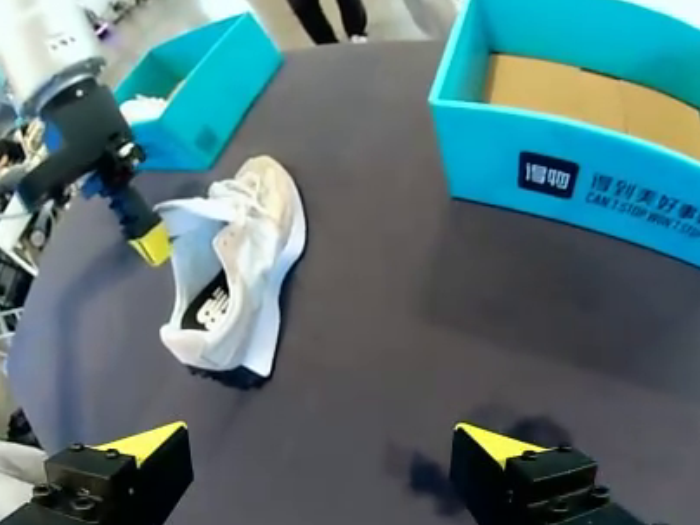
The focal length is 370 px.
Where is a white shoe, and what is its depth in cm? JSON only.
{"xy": [238, 239], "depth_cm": 35.8}
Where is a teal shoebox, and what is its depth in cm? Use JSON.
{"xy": [584, 162], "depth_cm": 22.9}
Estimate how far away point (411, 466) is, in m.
0.306
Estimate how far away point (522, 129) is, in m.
0.238
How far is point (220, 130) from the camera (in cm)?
57.2
